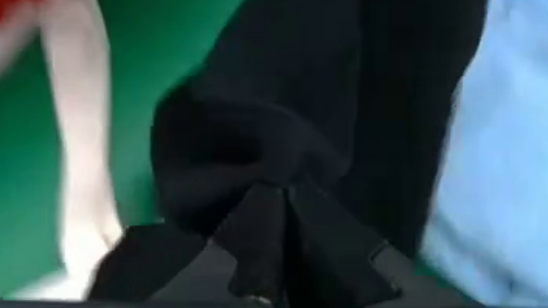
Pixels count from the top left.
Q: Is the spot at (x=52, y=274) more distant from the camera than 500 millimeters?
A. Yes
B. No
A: B. No
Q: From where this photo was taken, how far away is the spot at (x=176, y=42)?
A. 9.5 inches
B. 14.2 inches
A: B. 14.2 inches
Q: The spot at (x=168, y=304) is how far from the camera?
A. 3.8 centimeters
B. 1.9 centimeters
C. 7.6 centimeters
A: A. 3.8 centimeters
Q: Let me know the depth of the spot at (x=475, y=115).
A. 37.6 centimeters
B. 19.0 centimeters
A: A. 37.6 centimeters
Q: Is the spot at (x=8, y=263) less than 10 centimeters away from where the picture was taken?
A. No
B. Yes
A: A. No
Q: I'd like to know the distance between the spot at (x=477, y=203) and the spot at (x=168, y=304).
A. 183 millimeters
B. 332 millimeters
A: B. 332 millimeters
